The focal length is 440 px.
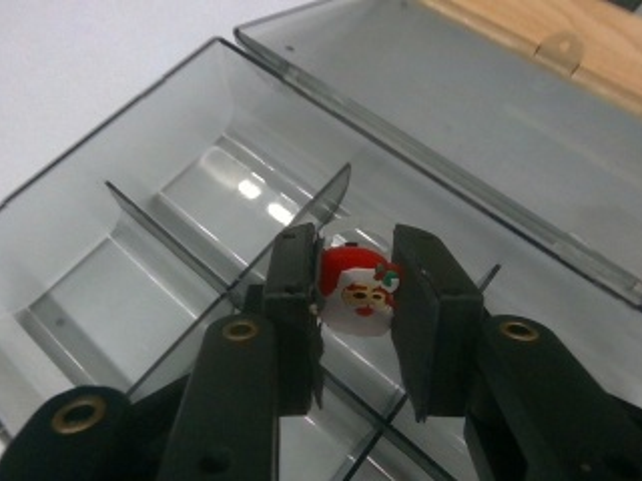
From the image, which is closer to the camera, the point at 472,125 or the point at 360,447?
the point at 360,447

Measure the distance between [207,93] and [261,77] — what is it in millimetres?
23

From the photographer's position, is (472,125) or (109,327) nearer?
(109,327)

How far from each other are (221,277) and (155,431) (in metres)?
0.081

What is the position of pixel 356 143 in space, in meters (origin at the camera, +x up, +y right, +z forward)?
(0.037, 0.013, 0.165)

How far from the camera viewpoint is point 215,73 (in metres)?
0.156

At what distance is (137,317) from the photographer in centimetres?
15.1

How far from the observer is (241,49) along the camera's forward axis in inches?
5.88

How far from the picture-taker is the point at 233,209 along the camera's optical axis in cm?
16.8

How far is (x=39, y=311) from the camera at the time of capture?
0.496 ft

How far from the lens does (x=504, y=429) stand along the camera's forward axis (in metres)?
0.064

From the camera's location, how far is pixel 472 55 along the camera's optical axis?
20.7 centimetres

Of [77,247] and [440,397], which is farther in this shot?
[77,247]

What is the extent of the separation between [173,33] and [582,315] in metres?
0.216

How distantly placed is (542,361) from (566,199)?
0.444 ft

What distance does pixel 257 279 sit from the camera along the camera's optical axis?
12.4 cm

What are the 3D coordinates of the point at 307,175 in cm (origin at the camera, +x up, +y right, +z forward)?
(2.6, -0.5, 17.3)

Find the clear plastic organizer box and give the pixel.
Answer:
(87, 249)
